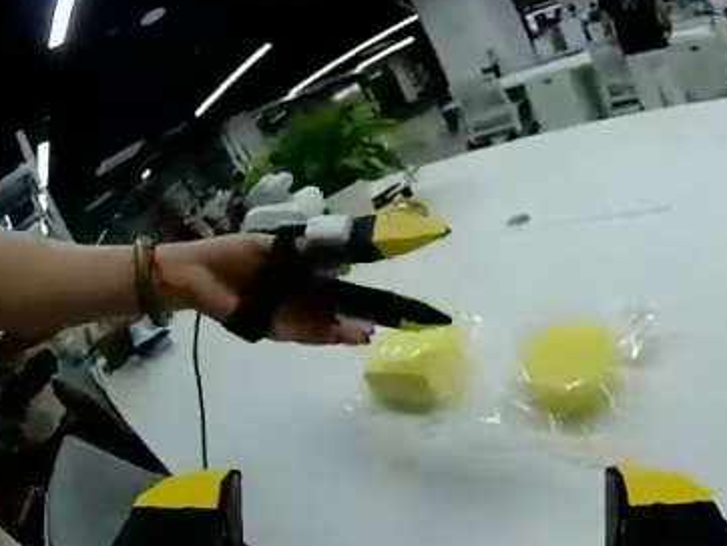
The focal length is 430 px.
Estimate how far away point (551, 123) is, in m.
3.05
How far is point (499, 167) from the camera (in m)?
1.03
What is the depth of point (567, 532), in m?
0.23
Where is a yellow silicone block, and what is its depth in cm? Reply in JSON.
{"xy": [416, 370], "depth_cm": 39.6}
